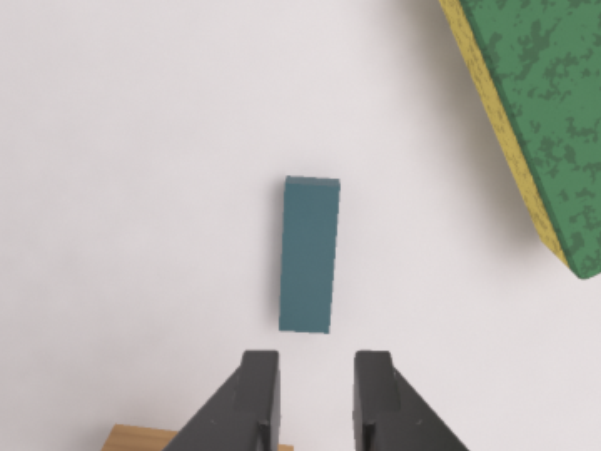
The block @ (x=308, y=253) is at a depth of 21.0 centimeters.
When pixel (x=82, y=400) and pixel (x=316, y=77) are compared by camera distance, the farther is pixel (x=82, y=400).
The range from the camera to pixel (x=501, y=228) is 21.6 centimeters.
